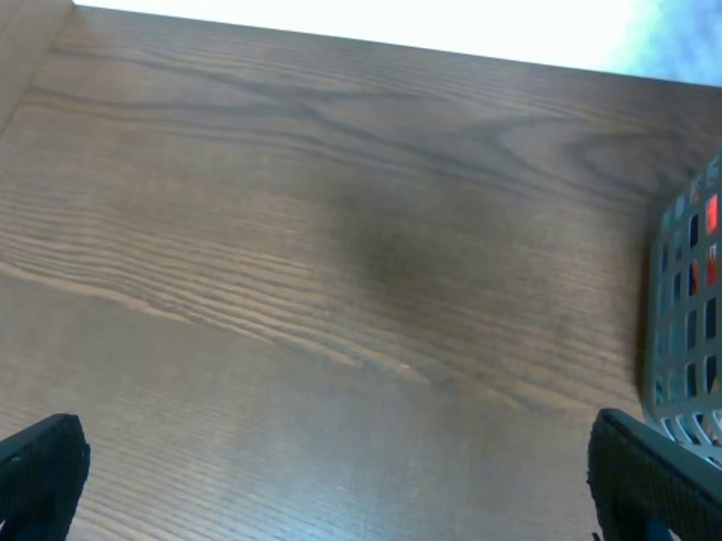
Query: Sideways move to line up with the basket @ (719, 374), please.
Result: About 222 mm to the right, I think.
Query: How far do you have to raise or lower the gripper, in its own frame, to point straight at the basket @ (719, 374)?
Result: Shift 95 mm down.
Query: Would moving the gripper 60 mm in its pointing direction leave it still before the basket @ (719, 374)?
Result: Yes.
